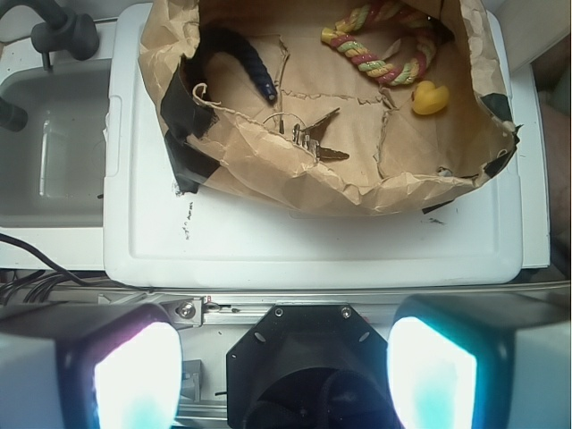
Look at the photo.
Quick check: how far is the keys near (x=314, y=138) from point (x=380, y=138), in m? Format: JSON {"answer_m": 0.065}
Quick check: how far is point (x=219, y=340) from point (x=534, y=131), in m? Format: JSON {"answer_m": 0.392}
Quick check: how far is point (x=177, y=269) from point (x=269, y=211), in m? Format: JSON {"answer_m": 0.104}
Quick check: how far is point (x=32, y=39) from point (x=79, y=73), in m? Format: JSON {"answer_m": 0.059}
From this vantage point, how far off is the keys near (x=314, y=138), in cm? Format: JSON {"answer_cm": 28.8}
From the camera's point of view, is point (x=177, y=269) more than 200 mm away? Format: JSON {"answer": true}
